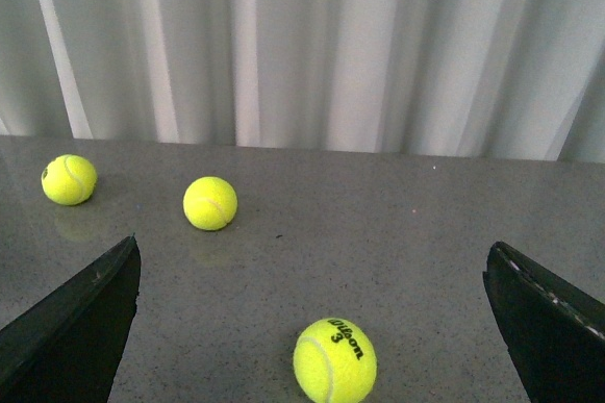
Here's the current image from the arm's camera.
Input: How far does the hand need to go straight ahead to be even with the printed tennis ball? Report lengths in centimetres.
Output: 11.3 cm
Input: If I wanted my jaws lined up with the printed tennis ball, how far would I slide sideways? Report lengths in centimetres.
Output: right by 3.8 cm
